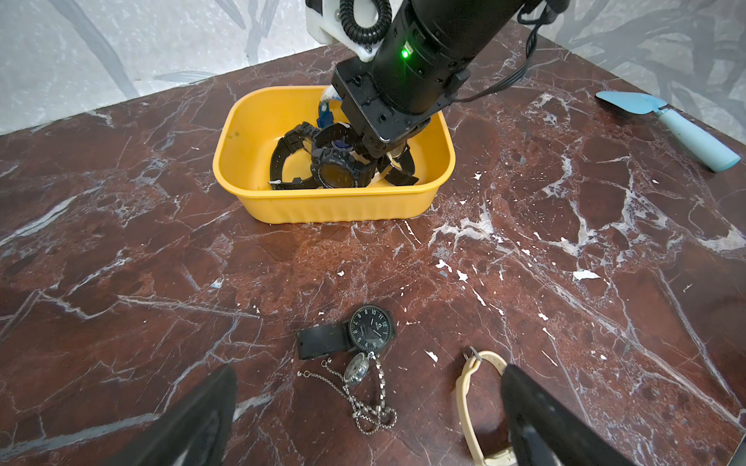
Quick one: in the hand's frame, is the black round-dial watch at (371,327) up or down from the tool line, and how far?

down by 3.6 in

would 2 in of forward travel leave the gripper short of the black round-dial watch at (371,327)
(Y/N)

Y

